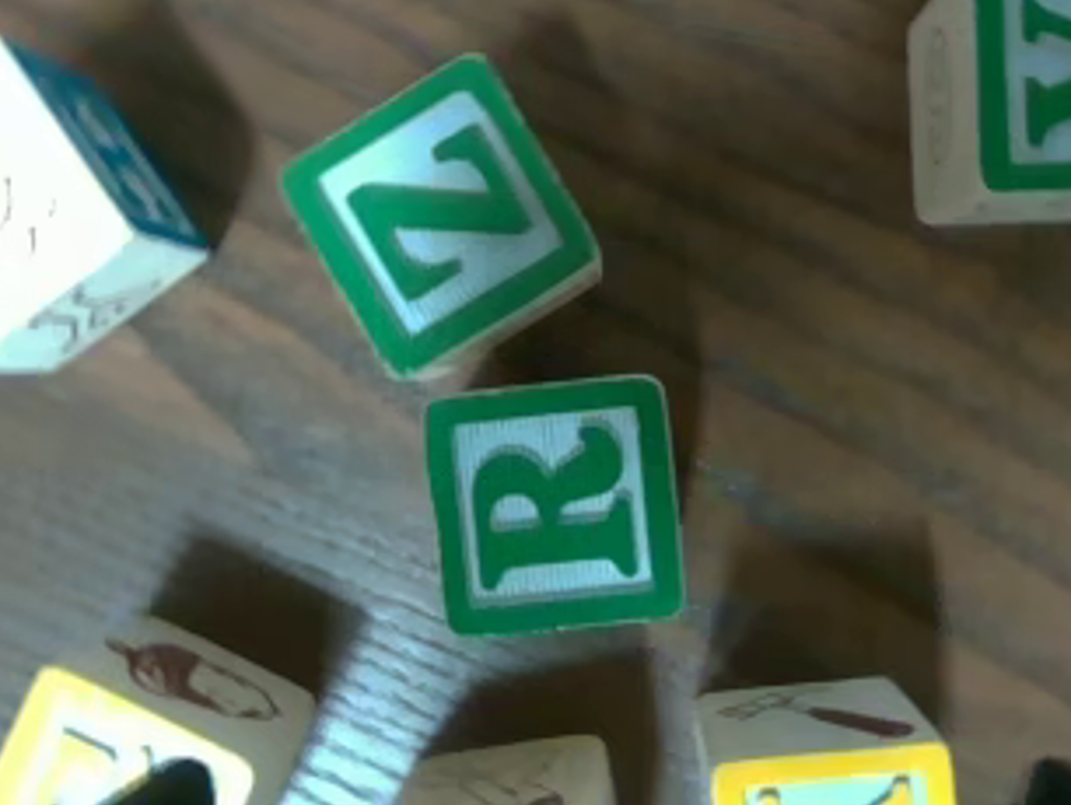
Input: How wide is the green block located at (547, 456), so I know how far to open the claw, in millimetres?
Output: 28 mm
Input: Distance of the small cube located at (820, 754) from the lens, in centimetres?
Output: 14.0 cm
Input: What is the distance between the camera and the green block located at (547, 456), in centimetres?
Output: 13.8 cm
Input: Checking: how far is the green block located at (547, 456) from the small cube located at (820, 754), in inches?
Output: 2.0 in
